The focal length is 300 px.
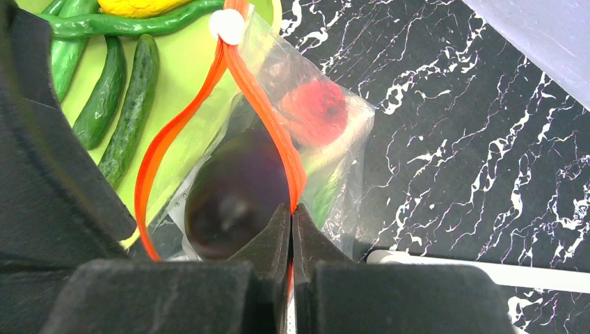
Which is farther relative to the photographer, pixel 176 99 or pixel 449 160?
pixel 449 160

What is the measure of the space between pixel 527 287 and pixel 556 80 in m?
0.291

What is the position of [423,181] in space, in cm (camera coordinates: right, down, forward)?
(16.7, 1.5, 39.4)

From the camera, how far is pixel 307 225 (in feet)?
0.360

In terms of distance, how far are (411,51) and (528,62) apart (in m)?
0.174

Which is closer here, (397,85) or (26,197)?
(26,197)

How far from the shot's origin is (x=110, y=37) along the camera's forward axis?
1.158 feet

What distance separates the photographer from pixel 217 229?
0.173 meters

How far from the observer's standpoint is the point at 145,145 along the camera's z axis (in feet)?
1.172

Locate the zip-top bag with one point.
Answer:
[333,159]

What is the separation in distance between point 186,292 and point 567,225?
542 millimetres

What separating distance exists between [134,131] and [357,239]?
0.967 ft

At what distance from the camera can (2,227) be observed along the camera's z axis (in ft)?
0.242

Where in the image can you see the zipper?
(141, 201)

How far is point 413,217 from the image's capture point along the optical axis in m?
0.389

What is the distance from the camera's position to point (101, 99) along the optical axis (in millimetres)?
333

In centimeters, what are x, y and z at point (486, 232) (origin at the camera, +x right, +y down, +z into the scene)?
(25.4, 8.3, 39.7)

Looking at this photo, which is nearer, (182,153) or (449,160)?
(182,153)

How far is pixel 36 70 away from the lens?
14.2 cm
